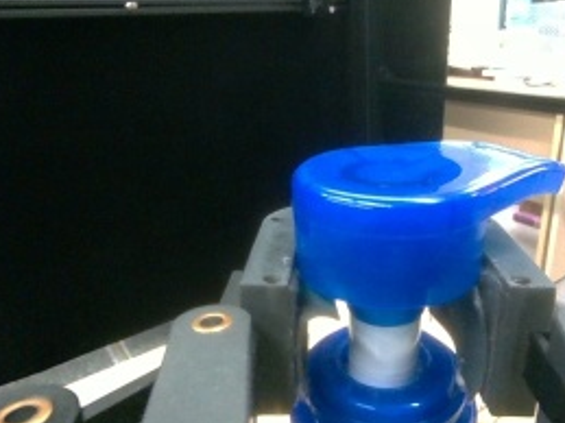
Pick the nearer of the spot at column 441, row 3 and the spot at column 522, row 328.
=> spot at column 522, row 328
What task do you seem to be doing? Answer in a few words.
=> Gripping a pump dispenser top
Checking: how far is the blue collar near column 382, row 413 from my camera right now? In m, please. Digits only.
=> 0.08
What's the distance to the spot at column 262, row 14 from the camera position? In m, please. Digits only.
=> 1.34
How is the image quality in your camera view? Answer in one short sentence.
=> The image is slightly blurry and grainy, with a very dark area behind and a bright patch at the upper right.
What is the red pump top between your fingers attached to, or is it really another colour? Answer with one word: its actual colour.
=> Blue
